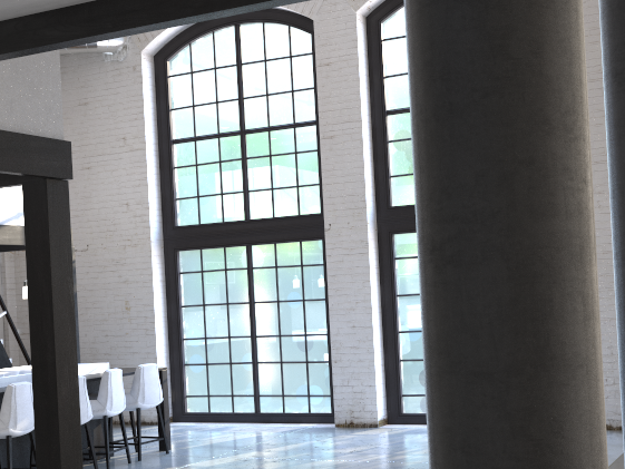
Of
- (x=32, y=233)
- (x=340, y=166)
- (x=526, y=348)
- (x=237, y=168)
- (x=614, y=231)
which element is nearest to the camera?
(x=526, y=348)

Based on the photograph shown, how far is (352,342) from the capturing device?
11290 mm

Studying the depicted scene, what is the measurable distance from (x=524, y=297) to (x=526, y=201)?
0.87 ft

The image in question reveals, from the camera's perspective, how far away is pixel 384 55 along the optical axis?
11550mm

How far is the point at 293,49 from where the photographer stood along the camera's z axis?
12.1 meters

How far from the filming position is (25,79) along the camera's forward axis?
4.88 meters

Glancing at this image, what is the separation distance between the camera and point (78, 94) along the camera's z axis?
13255mm

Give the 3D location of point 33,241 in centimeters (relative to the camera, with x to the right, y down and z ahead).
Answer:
(-137, 4, 497)

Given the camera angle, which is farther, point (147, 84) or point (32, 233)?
point (147, 84)

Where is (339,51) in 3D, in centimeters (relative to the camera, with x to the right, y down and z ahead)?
(31, -209, 1147)

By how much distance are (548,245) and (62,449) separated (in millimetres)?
3059

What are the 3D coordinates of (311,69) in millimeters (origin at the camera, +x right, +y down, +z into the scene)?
(-7, -1977, 12002)

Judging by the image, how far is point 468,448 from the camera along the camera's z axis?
2715 mm

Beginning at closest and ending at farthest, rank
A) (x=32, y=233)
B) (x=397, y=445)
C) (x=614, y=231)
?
1. (x=32, y=233)
2. (x=614, y=231)
3. (x=397, y=445)

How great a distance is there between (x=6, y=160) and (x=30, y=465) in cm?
492

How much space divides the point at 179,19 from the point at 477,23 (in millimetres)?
879

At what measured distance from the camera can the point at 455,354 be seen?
2.75m

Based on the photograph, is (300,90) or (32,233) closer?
(32,233)

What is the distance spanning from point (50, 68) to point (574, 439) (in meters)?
3.41

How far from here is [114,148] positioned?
13.0 meters

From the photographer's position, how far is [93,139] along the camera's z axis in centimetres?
1312

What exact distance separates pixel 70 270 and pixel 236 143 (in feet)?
24.8

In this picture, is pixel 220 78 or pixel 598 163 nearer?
pixel 598 163
